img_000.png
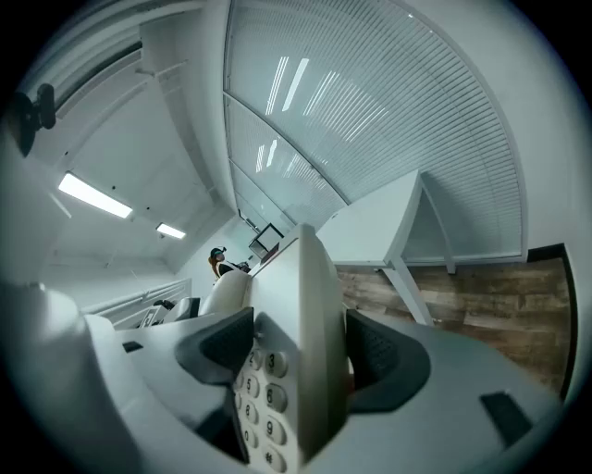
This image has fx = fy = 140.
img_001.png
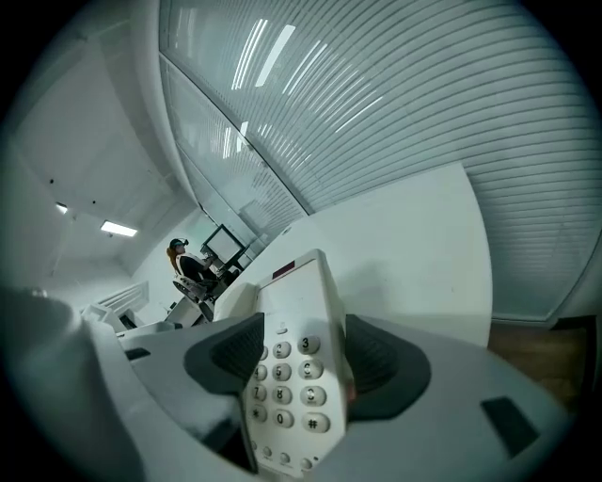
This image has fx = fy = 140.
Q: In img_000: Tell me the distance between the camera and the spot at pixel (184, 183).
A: 2.84 meters.
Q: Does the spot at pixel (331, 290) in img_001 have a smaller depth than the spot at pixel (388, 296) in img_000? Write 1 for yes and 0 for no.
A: 1
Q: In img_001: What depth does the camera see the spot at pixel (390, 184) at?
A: 0.35 meters.
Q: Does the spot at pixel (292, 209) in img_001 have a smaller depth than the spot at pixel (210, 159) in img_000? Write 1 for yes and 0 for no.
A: 1
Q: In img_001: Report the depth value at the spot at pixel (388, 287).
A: 0.15 meters.
